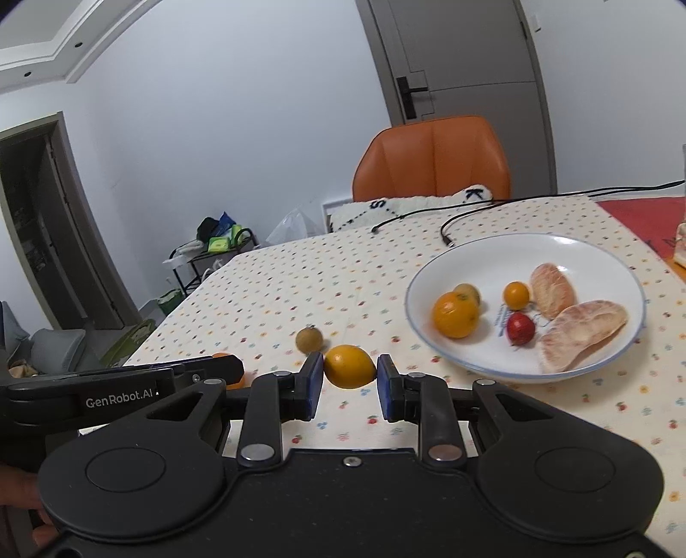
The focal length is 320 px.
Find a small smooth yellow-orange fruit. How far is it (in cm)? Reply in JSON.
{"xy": [348, 367], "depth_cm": 13.0}
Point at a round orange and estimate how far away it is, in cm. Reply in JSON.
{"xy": [455, 310], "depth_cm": 23.3}
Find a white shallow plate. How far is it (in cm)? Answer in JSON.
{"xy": [491, 262], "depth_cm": 30.7}
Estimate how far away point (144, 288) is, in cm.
241.3
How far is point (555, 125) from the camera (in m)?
1.267
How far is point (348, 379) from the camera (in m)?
0.130
